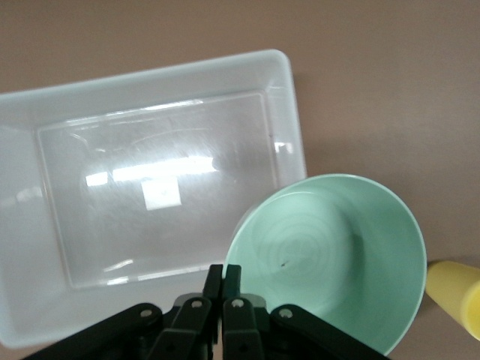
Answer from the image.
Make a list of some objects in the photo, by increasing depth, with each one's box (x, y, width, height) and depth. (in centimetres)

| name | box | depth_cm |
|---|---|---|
| mint green bowl | [226, 174, 201, 180] | 21.1 |
| yellow cup | [426, 261, 54, 79] | 32.9 |
| clear plastic bin | [0, 50, 306, 297] | 37.0 |

